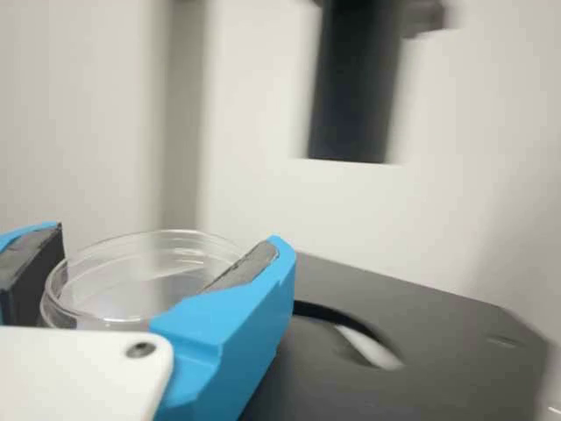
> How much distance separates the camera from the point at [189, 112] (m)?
Depth: 0.278 m.
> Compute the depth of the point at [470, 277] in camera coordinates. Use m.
It's 0.358 m away.
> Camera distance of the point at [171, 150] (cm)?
Approximately 27.2 cm.
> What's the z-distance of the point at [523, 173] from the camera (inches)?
Approximately 12.7 in.
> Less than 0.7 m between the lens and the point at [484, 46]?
yes
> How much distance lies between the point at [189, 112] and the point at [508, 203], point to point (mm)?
Estimated: 275 mm.
